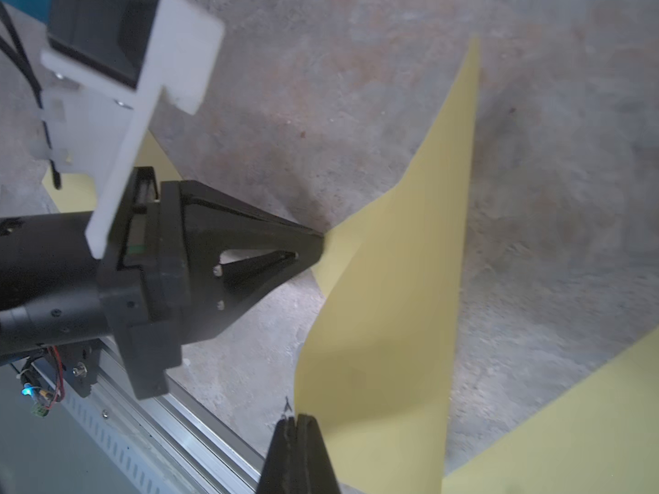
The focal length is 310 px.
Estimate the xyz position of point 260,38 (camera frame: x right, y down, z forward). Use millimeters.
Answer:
(-44, -121, 190)

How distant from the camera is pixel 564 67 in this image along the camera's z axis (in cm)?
14.3

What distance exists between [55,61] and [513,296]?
20.0 cm

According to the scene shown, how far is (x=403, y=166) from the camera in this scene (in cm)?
17.0

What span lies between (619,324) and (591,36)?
11.2 centimetres

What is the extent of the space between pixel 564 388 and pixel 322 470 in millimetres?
141

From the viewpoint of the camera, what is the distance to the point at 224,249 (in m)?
0.141

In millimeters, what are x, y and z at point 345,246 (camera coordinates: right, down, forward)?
(8, 0, 186)

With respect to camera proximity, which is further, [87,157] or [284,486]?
[87,157]

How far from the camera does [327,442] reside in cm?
11.2

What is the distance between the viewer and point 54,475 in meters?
0.354

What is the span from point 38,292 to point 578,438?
250mm

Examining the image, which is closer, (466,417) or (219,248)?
(219,248)

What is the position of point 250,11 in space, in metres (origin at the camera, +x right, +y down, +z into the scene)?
(-0.050, -0.136, 0.191)

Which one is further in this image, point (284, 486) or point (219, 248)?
point (219, 248)

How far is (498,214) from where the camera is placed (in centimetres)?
15.7

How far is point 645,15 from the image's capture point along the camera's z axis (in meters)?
0.134

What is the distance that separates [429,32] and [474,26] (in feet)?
0.062

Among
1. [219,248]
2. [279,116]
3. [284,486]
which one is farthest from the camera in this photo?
[279,116]

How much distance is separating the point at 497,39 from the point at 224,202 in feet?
0.473

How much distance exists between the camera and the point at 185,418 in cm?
25.3

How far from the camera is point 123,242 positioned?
4.63 inches

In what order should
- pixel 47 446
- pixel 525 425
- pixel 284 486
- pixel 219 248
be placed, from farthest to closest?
1. pixel 47 446
2. pixel 525 425
3. pixel 219 248
4. pixel 284 486
